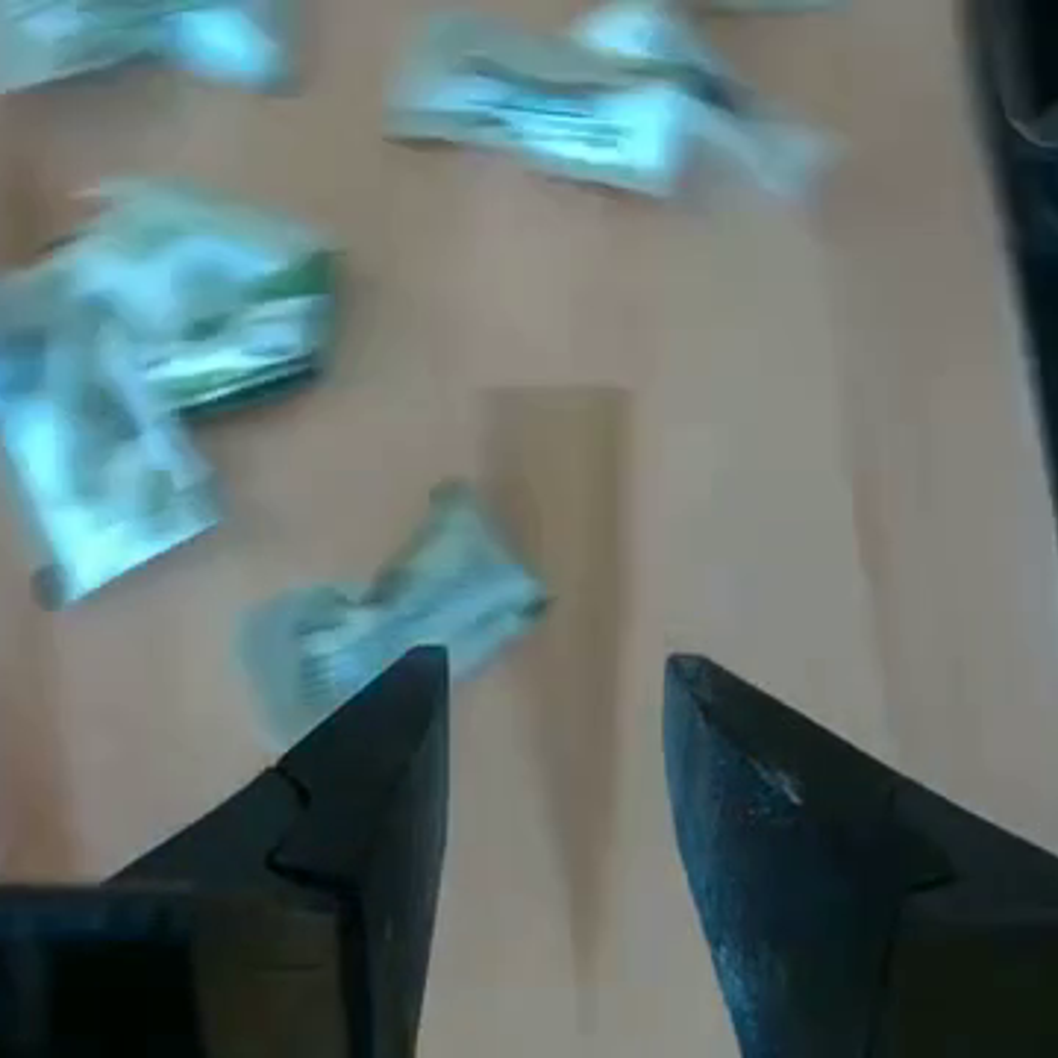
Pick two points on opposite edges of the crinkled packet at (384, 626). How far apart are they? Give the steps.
Actual size ≈ 5.7 cm
Endpoints: (259, 710), (506, 546)
Size in pixels = √((506 - 259)² + (710 - 546)²) = 296 px
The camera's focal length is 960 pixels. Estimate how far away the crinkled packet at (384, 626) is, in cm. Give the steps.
Distance from the camera = focal length · actual size / size in pixels = 960 · 5.7 / 296 = 18.5 cm
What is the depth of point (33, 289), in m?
0.176
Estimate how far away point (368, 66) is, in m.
0.204
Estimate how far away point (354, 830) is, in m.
0.066
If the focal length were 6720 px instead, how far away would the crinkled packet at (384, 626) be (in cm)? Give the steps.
Distance from the camera = focal length · actual size / size in pixels = 6720 · 5.7 / 296 = 129.4 cm
